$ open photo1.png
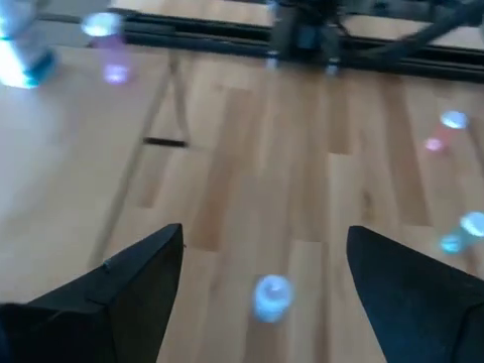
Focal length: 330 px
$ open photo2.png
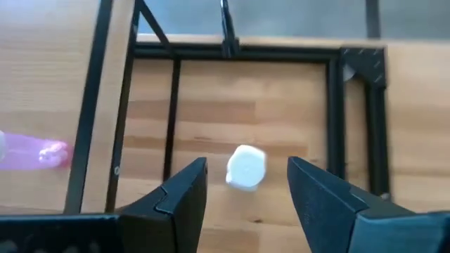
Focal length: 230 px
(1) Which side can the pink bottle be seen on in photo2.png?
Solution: left
